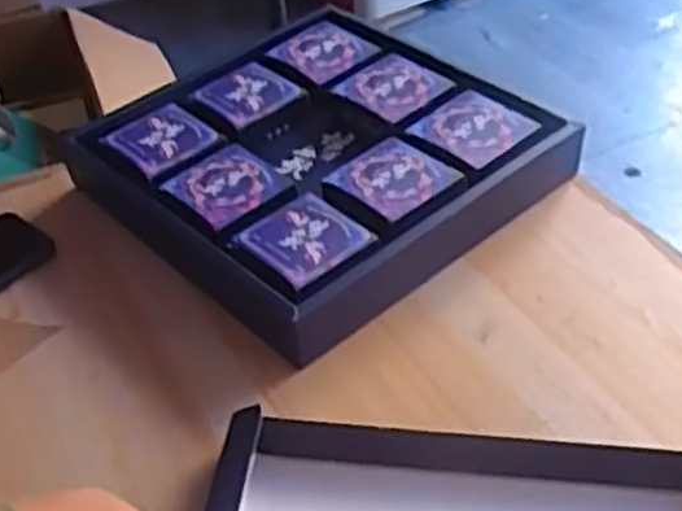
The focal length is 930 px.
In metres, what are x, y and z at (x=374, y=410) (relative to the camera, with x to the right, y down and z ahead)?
(0.024, 0.114, 0.679)

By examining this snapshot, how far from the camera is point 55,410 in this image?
69.6 centimetres

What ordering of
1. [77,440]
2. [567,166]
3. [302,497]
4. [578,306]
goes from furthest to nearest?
[567,166] → [578,306] → [77,440] → [302,497]

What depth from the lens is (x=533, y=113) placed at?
86.5 cm

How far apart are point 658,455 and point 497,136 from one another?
0.34 m

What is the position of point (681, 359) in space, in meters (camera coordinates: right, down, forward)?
(0.257, 0.079, 0.710)

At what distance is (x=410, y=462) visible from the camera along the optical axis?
0.63 m

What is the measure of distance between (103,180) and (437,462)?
0.42m

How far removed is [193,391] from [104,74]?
133.1 cm

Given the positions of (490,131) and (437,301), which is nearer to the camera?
(437,301)

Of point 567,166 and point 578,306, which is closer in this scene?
point 578,306

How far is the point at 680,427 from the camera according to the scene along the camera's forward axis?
2.169ft

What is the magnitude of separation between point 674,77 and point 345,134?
195.9cm

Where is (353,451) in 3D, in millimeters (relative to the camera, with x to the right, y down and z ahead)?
(9, 136, 638)

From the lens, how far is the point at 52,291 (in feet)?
2.59

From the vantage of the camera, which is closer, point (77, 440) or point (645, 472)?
point (645, 472)

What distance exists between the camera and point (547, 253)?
0.80 metres

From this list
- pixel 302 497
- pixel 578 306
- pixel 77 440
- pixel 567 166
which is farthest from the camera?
pixel 567 166

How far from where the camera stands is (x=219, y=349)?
74.3 cm

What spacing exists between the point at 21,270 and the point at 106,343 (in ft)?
0.40

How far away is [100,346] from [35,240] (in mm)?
149

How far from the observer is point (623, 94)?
250.4cm

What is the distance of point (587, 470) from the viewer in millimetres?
620
